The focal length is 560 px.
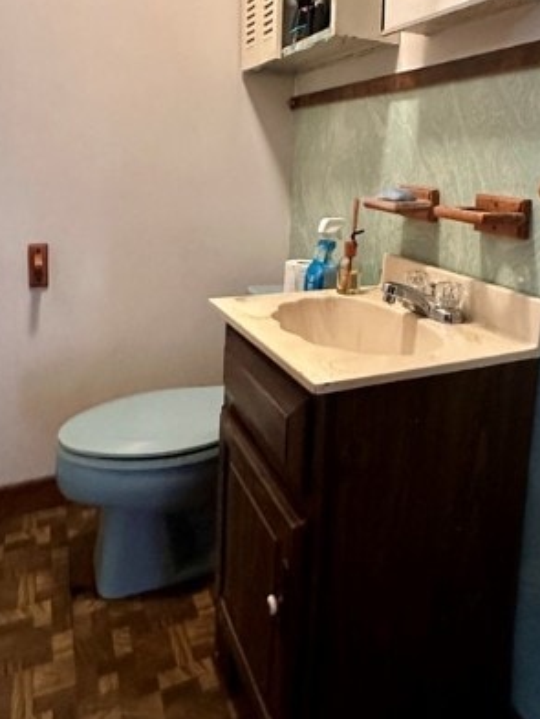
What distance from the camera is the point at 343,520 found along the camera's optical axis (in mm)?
951

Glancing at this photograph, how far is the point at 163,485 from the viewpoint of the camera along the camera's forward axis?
1507 millimetres

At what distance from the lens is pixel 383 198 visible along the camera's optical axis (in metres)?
1.24

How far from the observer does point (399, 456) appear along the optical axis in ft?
3.11

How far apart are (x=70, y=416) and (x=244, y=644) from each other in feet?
3.37

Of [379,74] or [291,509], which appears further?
[379,74]

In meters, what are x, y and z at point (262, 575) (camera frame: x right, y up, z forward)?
(0.00, -0.36, 1.14)

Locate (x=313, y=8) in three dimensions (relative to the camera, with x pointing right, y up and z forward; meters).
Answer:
(0.12, 0.98, 1.39)

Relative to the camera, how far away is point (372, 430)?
92 cm

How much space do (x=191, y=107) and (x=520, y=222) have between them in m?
1.24

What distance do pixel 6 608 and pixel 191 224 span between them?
1.14 m

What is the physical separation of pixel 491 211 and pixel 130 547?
1255 millimetres

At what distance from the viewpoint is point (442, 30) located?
110 cm

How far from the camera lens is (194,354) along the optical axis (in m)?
2.07

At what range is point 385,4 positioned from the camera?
120 centimetres

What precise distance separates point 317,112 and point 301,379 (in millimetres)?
1177

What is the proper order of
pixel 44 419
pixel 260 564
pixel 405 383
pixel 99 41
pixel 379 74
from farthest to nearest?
pixel 44 419
pixel 99 41
pixel 379 74
pixel 260 564
pixel 405 383

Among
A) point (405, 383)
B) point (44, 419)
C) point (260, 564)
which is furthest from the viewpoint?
point (44, 419)

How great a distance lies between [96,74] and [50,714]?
62.4 inches

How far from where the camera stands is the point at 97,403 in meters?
2.02

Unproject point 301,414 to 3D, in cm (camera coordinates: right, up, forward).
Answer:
(5, -7, 91)

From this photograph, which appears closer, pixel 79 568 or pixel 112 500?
pixel 112 500

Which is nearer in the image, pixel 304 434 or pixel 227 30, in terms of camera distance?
pixel 304 434
